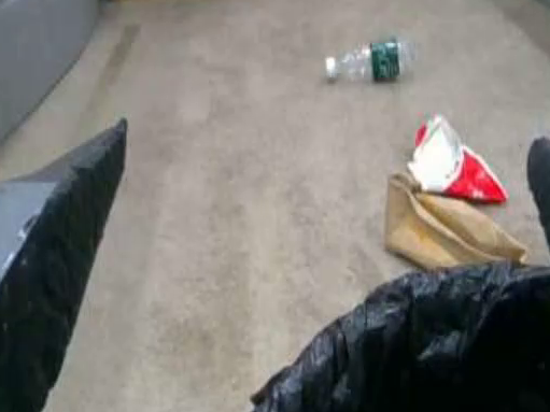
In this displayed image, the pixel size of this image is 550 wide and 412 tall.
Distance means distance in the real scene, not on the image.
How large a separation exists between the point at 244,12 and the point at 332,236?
0.818m

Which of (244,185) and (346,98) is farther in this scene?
(346,98)

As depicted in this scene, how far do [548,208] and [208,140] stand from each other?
0.849m

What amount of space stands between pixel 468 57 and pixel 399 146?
1.170 ft

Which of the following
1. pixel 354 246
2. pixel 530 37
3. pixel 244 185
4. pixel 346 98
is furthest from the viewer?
pixel 530 37

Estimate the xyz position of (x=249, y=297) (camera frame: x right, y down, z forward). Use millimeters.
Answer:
(-31, 85, 669)

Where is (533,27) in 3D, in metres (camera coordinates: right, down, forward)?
(0.618, -0.320, 1.215)

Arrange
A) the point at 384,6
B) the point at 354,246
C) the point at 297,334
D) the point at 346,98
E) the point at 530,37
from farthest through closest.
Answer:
the point at 384,6 → the point at 530,37 → the point at 346,98 → the point at 354,246 → the point at 297,334

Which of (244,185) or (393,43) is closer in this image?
(244,185)

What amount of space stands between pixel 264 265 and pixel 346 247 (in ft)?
0.371

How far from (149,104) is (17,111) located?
0.815ft

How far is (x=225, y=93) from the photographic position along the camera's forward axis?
1081mm

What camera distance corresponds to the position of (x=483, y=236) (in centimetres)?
64.3

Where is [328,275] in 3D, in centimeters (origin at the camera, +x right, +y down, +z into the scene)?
(7.1, 6.7, 68.7)

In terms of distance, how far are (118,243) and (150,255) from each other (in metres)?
0.055

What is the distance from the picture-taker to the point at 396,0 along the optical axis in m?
1.411

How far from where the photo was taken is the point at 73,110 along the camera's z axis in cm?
106.2

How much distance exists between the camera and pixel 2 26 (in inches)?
37.87

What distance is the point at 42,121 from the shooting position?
103.1cm

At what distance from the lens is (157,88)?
1107 millimetres

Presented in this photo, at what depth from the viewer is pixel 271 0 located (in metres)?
1.478

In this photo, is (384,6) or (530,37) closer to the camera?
(530,37)

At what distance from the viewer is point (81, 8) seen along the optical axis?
4.095 ft
